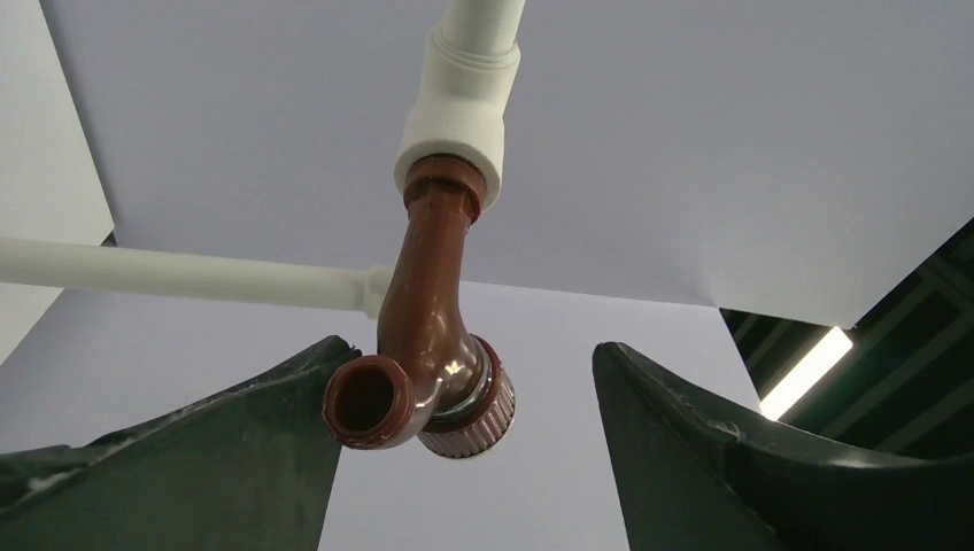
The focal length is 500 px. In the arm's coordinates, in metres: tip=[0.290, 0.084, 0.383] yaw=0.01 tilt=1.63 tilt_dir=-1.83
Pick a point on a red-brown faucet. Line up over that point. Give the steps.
Red-brown faucet: at (427, 389)
Where the gripper would land: (473, 333)
Error right in the image ~ 0.014 m (measured in the arm's xy plane; from this camera angle, the point appears left of the landing spot)
Error up in the image ~ 0.020 m (measured in the arm's xy plane; from this camera angle, the point appears below the landing spot)
Image right, in the arm's axes = (cos(yaw), sin(yaw)) = (cos(0.01), sin(0.01)) = (1.000, 0.010)
Image up, in the arm's axes = (-sin(yaw), cos(yaw)) = (-0.010, 1.000)
Move = error right * image right + error up * image up = 0.014 * (1.000, 0.010) + 0.020 * (-0.010, 1.000) = (0.014, 0.020) m
Goal = tip + move = (0.290, 0.084) + (0.014, 0.020) = (0.304, 0.104) m
Length of the move = sqrt(0.014**2 + 0.020**2) = 0.024 m
Lined up before the move (within 0.02 m)? 0.024 >= 0.02, so no
